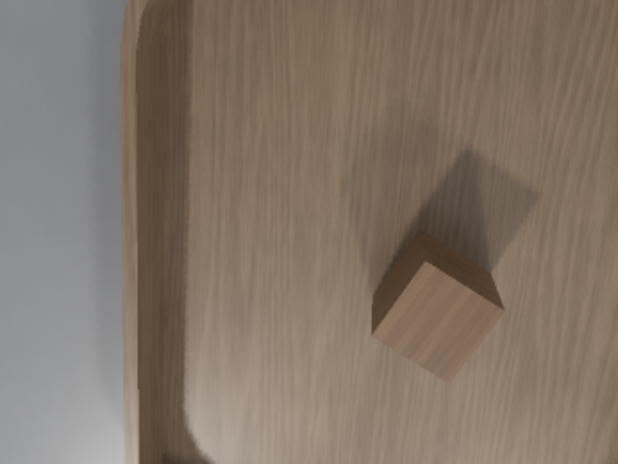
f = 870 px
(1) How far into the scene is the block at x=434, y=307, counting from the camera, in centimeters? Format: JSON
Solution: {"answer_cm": 26.3}
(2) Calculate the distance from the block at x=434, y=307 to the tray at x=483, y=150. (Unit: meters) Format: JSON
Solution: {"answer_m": 0.057}
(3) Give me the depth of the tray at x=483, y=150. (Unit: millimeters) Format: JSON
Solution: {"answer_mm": 284}
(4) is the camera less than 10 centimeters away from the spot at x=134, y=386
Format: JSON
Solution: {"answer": false}
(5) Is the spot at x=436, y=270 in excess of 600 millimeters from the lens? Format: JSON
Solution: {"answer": false}
